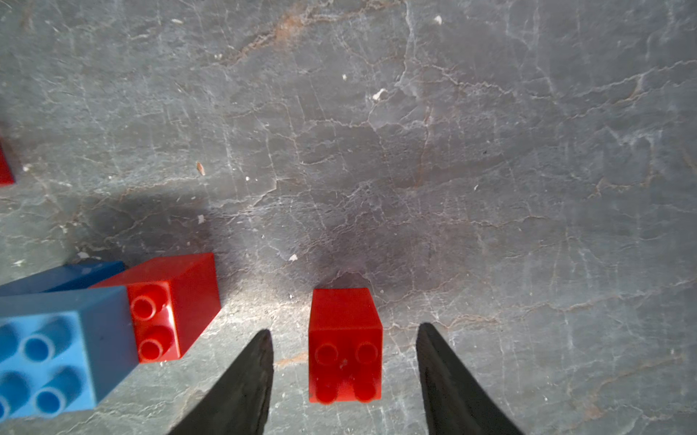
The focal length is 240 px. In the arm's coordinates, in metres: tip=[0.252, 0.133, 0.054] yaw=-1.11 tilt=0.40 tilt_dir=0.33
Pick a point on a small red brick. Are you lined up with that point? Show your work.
Small red brick: at (345, 339)
Going straight down, the gripper lands at: (344, 345)
Offset right in the picture ~ 0.001 m
Offset up in the picture ~ 0.002 m
Picture right, in the arm's axes = (cos(yaw), sin(yaw)) = (cos(-1.11), sin(-1.11)) = (0.445, -0.896)
Picture up, in the arm's axes = (-sin(yaw), cos(yaw)) = (0.896, 0.445)
Move = offset right * picture right + offset up * picture up = 0.001 * (0.445, -0.896) + 0.002 * (0.896, 0.445) = (0.002, 0.000) m
Target = tip + move = (0.252, 0.133) + (0.002, 0.000) = (0.254, 0.133) m
Length of the move = sqrt(0.002**2 + 0.000**2) = 0.002 m
Lined up (within 0.02 m)? 0.002 < 0.02, so yes
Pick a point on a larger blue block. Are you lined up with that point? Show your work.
Larger blue block: at (56, 350)
Going straight down, the gripper lands at: (344, 345)
Offset right in the picture ~ -0.088 m
Offset up in the picture ~ 0.011 m, after correcting for the viewing angle (in raw pixels, the point is below the landing spot)
Picture right, in the arm's axes = (cos(yaw), sin(yaw)) = (cos(-1.11), sin(-1.11)) = (0.445, -0.896)
Picture up, in the arm's axes = (-sin(yaw), cos(yaw)) = (0.896, 0.445)
Move = offset right * picture right + offset up * picture up = -0.088 * (0.445, -0.896) + 0.011 * (0.896, 0.445) = (-0.029, 0.084) m
Target = tip + move = (0.252, 0.133) + (-0.029, 0.084) = (0.223, 0.217) m
Length of the move = sqrt((-0.029)**2 + 0.084**2) = 0.089 m
Lined up (within 0.02 m)? 0.089 >= 0.02, so no
